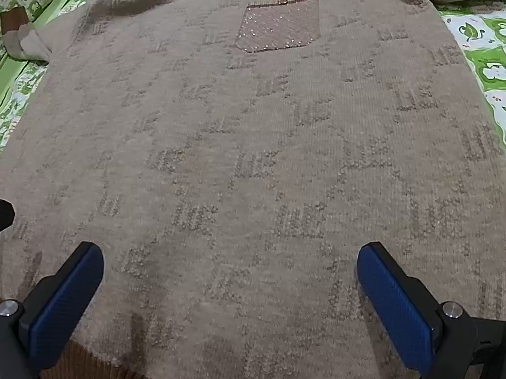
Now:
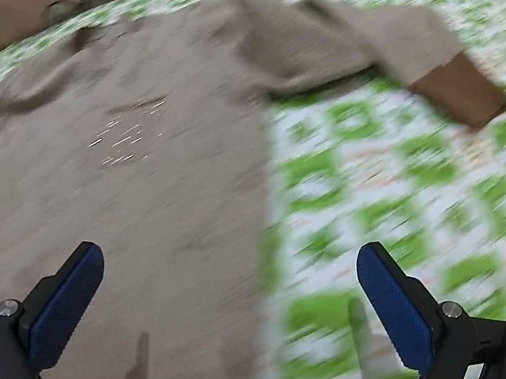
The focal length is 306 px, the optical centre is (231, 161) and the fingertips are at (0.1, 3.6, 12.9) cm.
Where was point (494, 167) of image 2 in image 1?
out of view
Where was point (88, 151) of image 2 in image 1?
[230, 40]
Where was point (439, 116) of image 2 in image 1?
out of view
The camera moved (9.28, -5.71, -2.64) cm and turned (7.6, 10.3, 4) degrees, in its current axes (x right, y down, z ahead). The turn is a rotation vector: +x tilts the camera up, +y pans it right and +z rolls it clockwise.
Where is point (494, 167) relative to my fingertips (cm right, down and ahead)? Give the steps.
In image 1: out of view, so can't triangulate
Depth by eye: about 15.9 cm
Right of the camera: about 18.9 cm
Down from the camera: about 0.4 cm
From the fingertips = (right, down, depth) - fingertips = (18.9, 0.4, 15.9) - (0.1, 3.6, 12.9) = (18.8, -3.2, 3.0) cm
Would closing now pinch that exact spot? no
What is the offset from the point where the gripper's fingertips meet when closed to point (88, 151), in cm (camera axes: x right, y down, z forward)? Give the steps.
In image 1: (230, 40)
Lens distortion: too large to triangulate
Depth by eye: about 27.5 cm
Right of the camera: about -14.0 cm
Down from the camera: about -1.0 cm
From the fingertips = (right, down, depth) - fingertips = (-14.0, -1.0, 27.5) - (0.1, 3.6, 12.9) = (-14.1, -4.6, 14.6) cm
Would closing now pinch that exact spot? no
